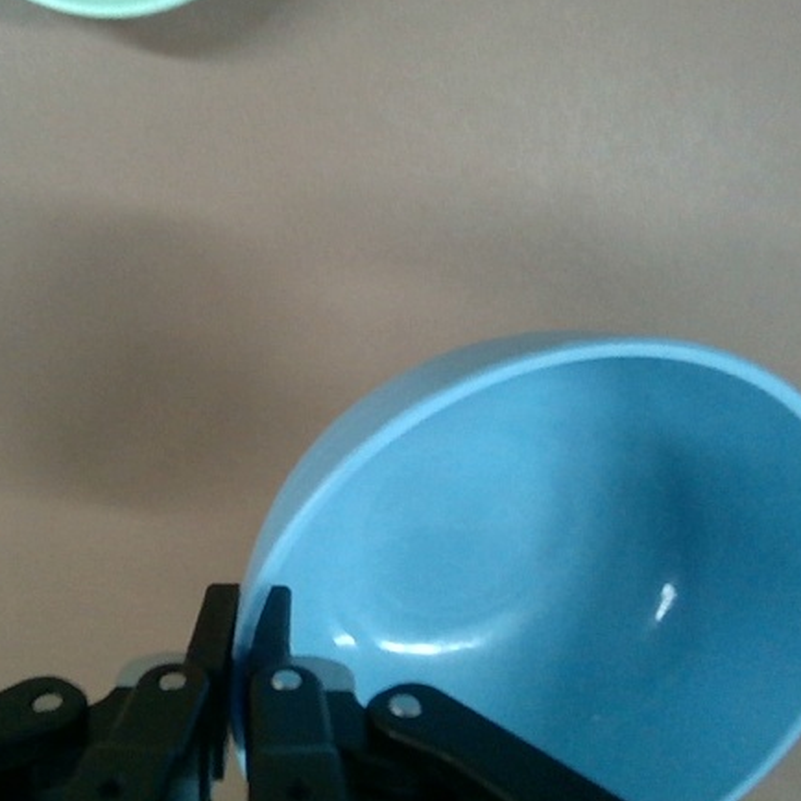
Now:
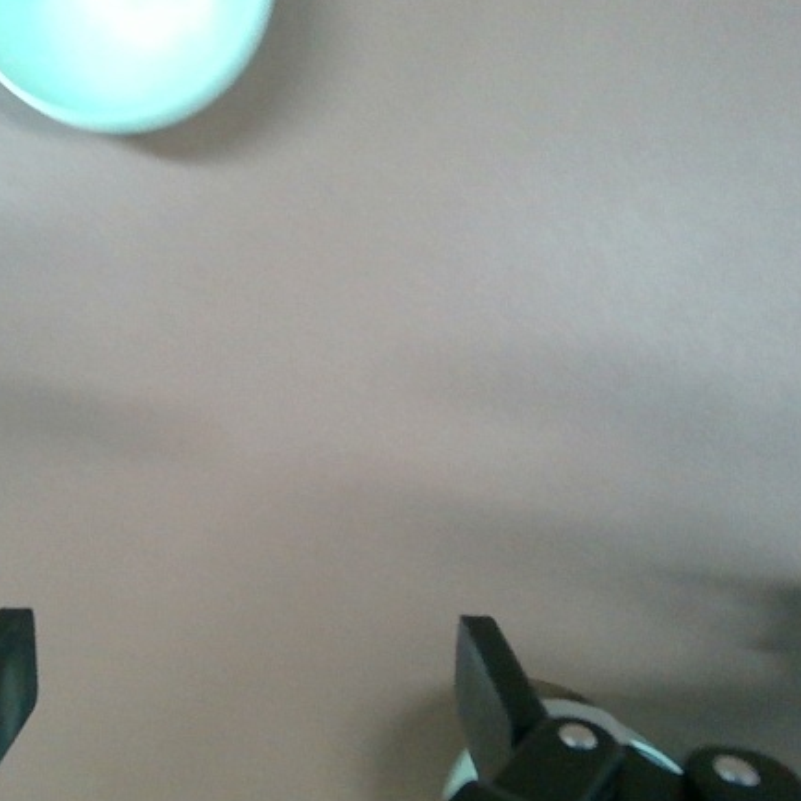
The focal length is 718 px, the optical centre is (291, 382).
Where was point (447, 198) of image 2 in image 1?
[496, 108]
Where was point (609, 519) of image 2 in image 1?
hidden
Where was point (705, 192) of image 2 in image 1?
[775, 103]
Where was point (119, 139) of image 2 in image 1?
[101, 29]
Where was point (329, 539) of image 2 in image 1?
hidden
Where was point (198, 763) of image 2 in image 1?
hidden
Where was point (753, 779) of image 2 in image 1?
on the gripper
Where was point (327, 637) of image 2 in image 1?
hidden
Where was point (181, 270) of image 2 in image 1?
[185, 196]
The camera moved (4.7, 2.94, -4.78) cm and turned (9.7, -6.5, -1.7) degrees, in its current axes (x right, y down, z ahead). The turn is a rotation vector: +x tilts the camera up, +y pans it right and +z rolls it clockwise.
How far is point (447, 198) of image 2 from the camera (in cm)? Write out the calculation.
Same point in image 1: (496, 108)
Lens distortion: small
With the camera's turn undone = (496, 108) rotated by (-9.7, 6.5, 1.7) degrees = (581, 239)
Shift in x = 581 - 447 = 134 px
Pixels from centre = 581 - 291 = 290 px
Depth = (focal length * move right - pixels from centre * move ahead) / shift = (718 * 4.7 - 290 * (-4.78)) / 134 = (3374.6 - (-1386.2)) / 134 = 4760.8 / 134 = 35.5 cm
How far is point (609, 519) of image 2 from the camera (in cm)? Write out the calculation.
Same point in image 1: hidden, so can't triangulate
Depth by eye ≈ 38.3 cm
